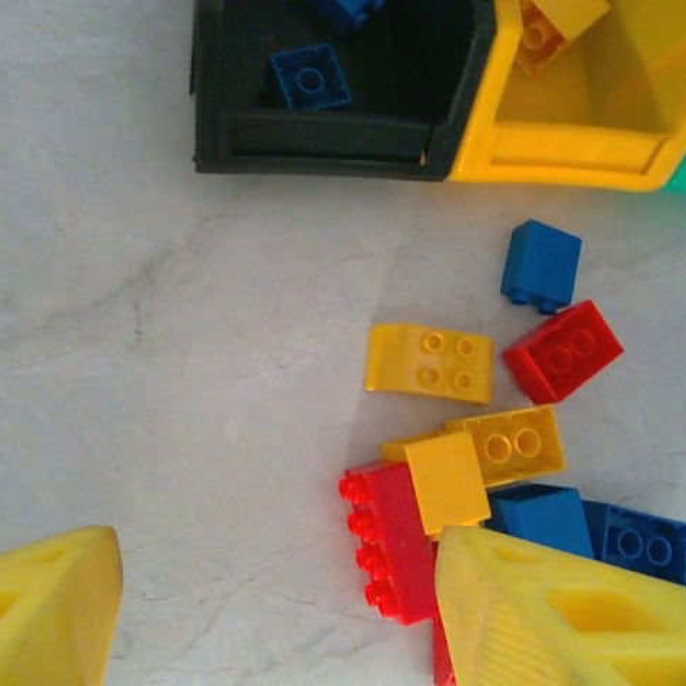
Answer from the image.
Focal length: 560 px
**Question:** Scanning this photo from top to bottom, which of the blue lego at pixel (542,263) or the small blue brick at pixel (306,79) do you reach last?
**Answer:** the blue lego

**Question:** Which of the blue lego at pixel (542,263) or the small blue brick at pixel (306,79) would a wiper moving upward from the image's bottom border reach sooner?
**Answer:** the blue lego

**Question:** If the blue lego at pixel (542,263) were shoved straight toward the small blue brick at pixel (306,79), which way would it slide in the camera's view, left or right?
**Answer:** left

**Question:** In image pixel coordinates, with x growing rightward, does the small blue brick at pixel (306,79) have a larger x value than the blue lego at pixel (542,263)?
**Answer:** no

**Question:** If the wrist turned the camera away from the yellow bin at pixel (640,99), would it be turning right or left?
**Answer:** left

